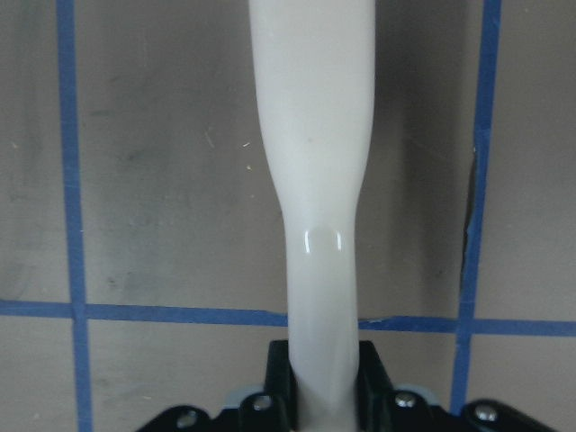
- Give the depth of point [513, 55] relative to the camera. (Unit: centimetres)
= 23.0
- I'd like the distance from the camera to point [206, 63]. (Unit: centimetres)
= 23.5
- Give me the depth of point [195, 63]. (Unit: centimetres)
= 23.5
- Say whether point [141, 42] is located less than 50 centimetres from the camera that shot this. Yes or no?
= Yes.
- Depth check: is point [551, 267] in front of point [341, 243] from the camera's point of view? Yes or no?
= No.
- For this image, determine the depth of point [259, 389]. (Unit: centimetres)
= 12.4
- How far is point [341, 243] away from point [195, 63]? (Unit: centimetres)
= 14.9
